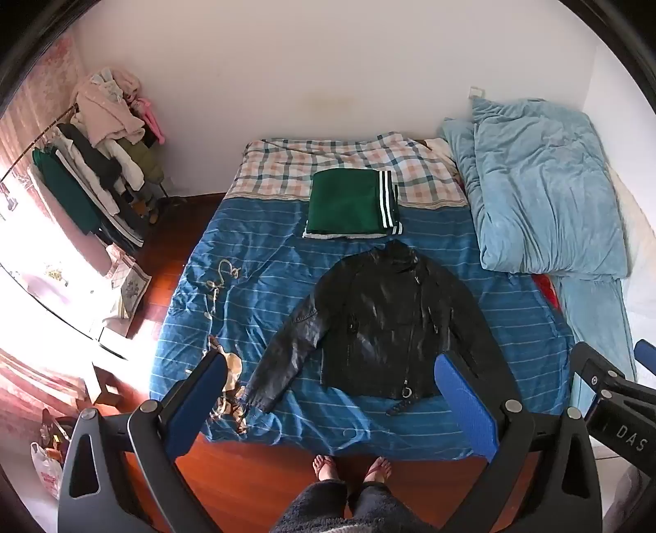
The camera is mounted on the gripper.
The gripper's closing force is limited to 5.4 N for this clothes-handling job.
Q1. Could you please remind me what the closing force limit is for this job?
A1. 5.4 N

Q2. Depth estimate for the bed at (254, 287), please. Reply in plain English.
A2. 0.810m or so.

Q3. Which one is more distant from the lens: the spot at pixel (492, 296) or the spot at pixel (498, 347)? Reply in plain English.
A3. My answer is the spot at pixel (492, 296).

Q4. camera to the spot at pixel (177, 191) distance pls
Reply in plain English.
A4. Close to 1.732m.

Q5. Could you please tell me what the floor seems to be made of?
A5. Reddish-brown wood

Q6. Would the checked blanket at (287, 168) be more than 3m from the camera in this shot?
A6. No.

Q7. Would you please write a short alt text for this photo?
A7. A view looking down at clothes laid out on a bed, with a clothes rack to the left and gripper jaws in the foreground.

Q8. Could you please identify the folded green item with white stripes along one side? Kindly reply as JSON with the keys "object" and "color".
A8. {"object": "folded garment", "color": "green with white stripes"}

